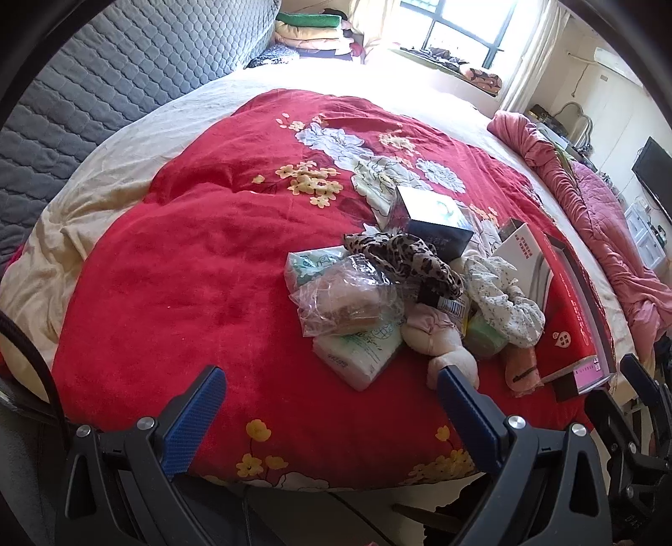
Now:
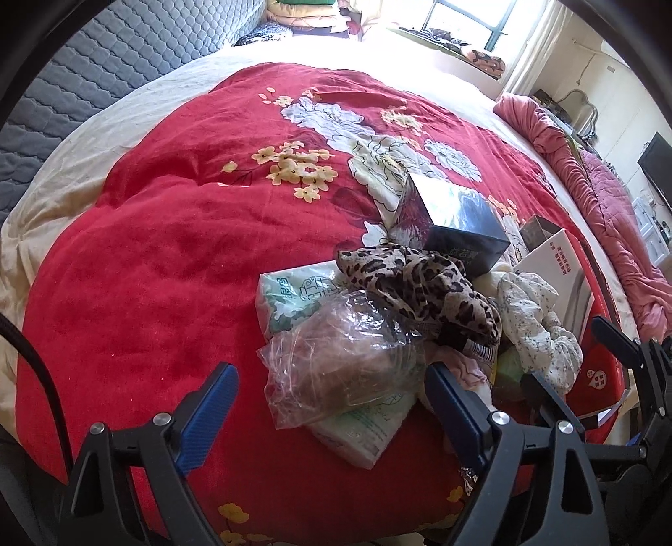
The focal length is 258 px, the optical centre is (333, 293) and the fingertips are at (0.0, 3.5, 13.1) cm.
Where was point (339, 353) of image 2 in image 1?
[347, 285]
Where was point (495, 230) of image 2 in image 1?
[464, 224]
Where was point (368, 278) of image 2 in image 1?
[364, 247]
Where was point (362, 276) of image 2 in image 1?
[360, 247]
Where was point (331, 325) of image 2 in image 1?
[341, 271]
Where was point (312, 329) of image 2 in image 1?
[329, 274]
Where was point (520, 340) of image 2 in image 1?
[481, 299]
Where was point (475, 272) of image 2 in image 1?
[448, 258]
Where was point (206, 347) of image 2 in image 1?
[246, 303]
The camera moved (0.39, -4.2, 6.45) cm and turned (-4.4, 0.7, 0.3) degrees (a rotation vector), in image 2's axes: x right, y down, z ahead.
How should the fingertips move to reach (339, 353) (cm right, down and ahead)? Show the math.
In image 1: (347, 285)
Lens distortion: small
Corrected for the turn = (347, 285) rotated by (4.4, -0.7, -0.3) degrees = (344, 265)
Parallax in y = 265 - 353 = -88 px
Pixels from centre = 265 - 293 = -28 px
Depth = (focal length * move down - pixels from centre * move ahead) / parallax = (258 * (-4.2) - (-28) * 6.45) / (-88) = (-1083.6 - (-180.6)) / (-88) = -903 / (-88) = 10.3 cm
Right of the camera = (x - centre x) * depth / focal length = (339 - 333) * 10.3 / 258 = 0.2 cm
Down from the camera = (y - centre y) * depth / focal length = (353 - 293) * 10.3 / 258 = 2.4 cm
From the fingertips = (right, down, depth) - fingertips = (0.2, 2.4, 10.3) - (0.0, 3.5, 13.1) = (0.2, -1.1, -2.8) cm
Would closing now pinch that exact spot? no
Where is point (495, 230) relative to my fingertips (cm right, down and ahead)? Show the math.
In image 1: (464, 224)
Lens distortion: too large to triangulate
Estimated depth ≈ 16.7 cm
Right of the camera ≈ 12.6 cm
Down from the camera ≈ -4.9 cm
From the fingertips = (right, down, depth) - fingertips = (12.6, -4.9, 16.7) - (0.0, 3.5, 13.1) = (12.6, -8.4, 3.6) cm
Would closing now pinch that exact spot? no
